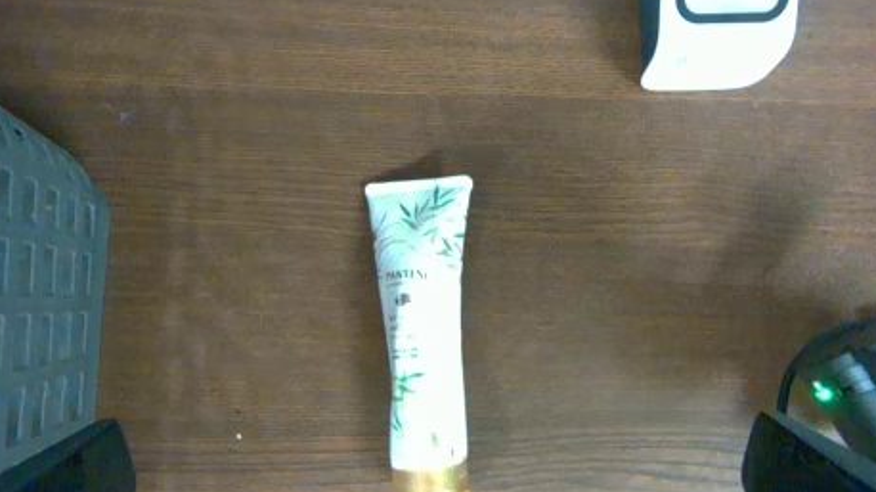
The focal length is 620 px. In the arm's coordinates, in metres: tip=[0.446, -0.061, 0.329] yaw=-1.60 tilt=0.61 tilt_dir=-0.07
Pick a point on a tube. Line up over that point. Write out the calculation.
Tube: pixel (417, 209)
Going straight down, the gripper lands at: (431, 355)
Gap right in the picture: about -0.010 m
Gap up in the picture: about 0.094 m
Picture right, in the arm's axes = (cos(yaw), sin(yaw)) = (cos(-1.60), sin(-1.60)) = (-0.029, -1.000)
Picture up, in the arm's axes = (-sin(yaw), cos(yaw)) = (1.000, -0.029)
Move = gap right * picture right + gap up * picture up = -0.010 * (-0.029, -1.000) + 0.094 * (1.000, -0.029) = (0.094, 0.007) m
Target = tip + move = (0.446, -0.061) + (0.094, 0.007) = (0.540, -0.054) m
Distance to move = sqrt(0.094^2 + 0.007^2) = 0.094 m
Already lined up (within 0.02 m)? 0.094 >= 0.02, so no
